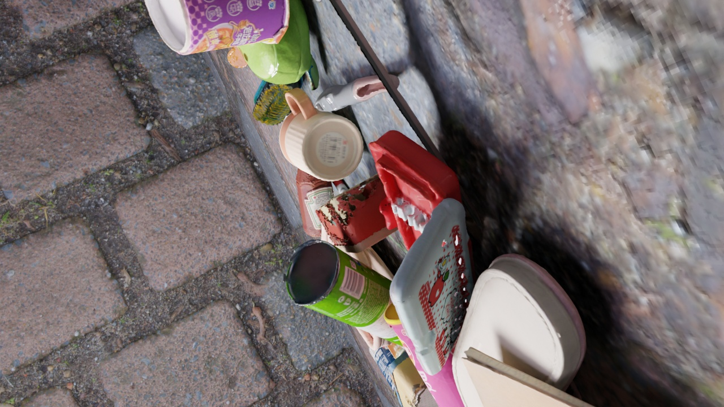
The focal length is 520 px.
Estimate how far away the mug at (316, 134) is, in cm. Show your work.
Edge pixels: (284, 119), (358, 166)
Actual size ~ 10.8 cm
Size in the image = sqrt((358 - 284)**2 + (166 - 119)**2) = 88 px
Depth = focal length * actual size / size in the image = 520 * 10.8 / 88 = 63.8 cm
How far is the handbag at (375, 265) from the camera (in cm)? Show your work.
Edge pixels: (323, 226), (373, 351)
Actual size ~ 20.1 cm
Size in the image = sqrt((373 - 323)**2 + (351 - 226)**2) = 135 px
Depth = focal length * actual size / size in the image = 520 * 20.1 / 135 = 77.4 cm
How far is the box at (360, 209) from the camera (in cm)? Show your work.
Edge pixels: (322, 227), (385, 193)
Actual size ~ 8.1 cm
Size in the image = sqrt((385 - 322)**2 + (227 - 193)**2) = 72 px
Depth = focal length * actual size / size in the image = 520 * 8.1 / 72 = 58.5 cm
